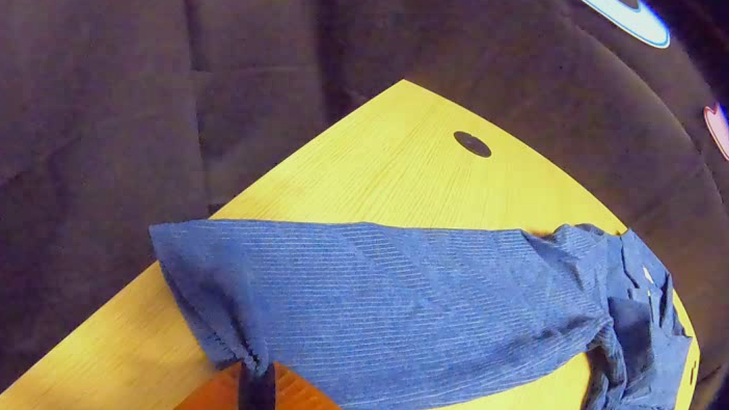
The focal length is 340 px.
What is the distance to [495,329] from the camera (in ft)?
0.675

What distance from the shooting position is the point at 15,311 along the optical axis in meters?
0.286

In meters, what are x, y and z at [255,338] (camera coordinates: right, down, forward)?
(-0.051, 0.076, 0.146)

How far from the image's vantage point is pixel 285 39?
0.506 m

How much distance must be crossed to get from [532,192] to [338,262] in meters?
0.303

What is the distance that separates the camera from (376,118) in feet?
1.264

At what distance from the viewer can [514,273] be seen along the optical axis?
25.5cm

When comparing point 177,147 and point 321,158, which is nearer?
point 321,158

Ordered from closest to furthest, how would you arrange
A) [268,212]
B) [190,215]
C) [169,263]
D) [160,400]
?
[160,400]
[169,263]
[268,212]
[190,215]

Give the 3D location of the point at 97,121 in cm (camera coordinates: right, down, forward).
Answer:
(-34.5, -15.1, 33.3)

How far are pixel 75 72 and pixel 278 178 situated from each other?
324 mm

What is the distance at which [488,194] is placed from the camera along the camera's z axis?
339mm

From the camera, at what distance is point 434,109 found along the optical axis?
1.524 ft

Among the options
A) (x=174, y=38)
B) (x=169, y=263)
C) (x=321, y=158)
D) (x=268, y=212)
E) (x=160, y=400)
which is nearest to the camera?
(x=160, y=400)

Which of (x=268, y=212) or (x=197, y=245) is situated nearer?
(x=197, y=245)

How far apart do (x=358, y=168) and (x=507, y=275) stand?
163 mm

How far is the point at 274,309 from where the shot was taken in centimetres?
16.7

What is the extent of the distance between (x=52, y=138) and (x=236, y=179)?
15.87 inches

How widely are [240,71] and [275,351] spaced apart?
52.6cm

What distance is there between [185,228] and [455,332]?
0.622ft

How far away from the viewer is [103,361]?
0.364ft

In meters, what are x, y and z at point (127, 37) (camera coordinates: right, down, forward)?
(-0.278, -0.276, 0.306)

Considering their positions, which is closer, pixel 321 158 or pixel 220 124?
pixel 321 158
